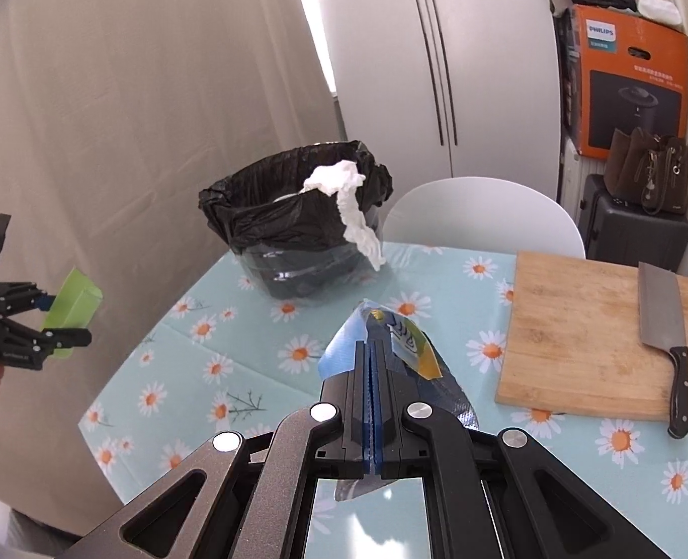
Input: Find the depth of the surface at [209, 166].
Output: 0.815 meters
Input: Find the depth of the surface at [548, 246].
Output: 0.433 meters
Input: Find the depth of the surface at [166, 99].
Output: 0.631 meters
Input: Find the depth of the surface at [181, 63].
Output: 0.627 meters
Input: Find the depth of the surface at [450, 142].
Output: 1.196 meters
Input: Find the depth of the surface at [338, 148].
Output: 0.486 meters
